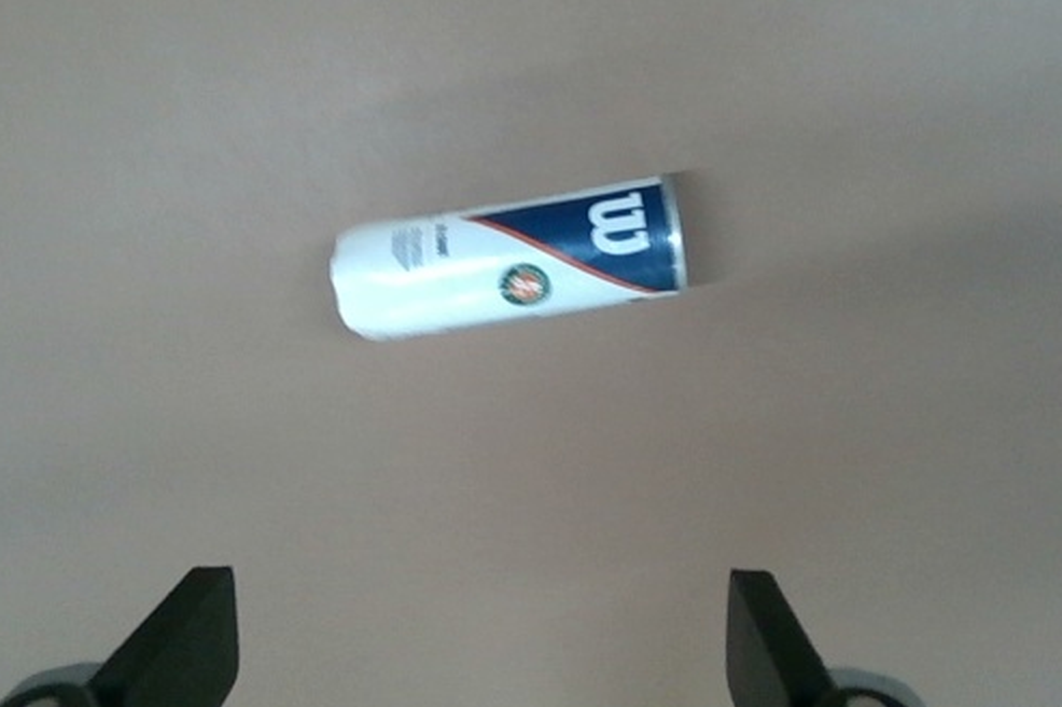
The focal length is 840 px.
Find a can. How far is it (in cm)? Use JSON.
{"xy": [587, 248], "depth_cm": 48.3}
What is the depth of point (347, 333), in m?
0.581
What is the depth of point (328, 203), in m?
0.563
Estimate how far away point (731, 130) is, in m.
0.533
